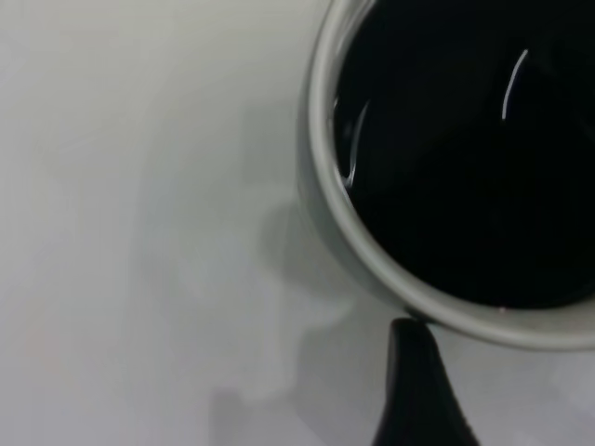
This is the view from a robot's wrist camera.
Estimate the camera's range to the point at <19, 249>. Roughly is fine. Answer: 0.21 m.
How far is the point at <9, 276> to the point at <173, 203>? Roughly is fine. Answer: 0.07 m.
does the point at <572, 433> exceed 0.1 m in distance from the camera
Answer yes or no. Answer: Yes.
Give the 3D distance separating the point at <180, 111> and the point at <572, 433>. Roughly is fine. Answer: 0.17 m.
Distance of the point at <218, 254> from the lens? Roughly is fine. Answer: 0.20 m.
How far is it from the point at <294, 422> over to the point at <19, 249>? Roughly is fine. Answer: 0.12 m.
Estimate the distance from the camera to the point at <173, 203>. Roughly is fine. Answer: 0.20 m.
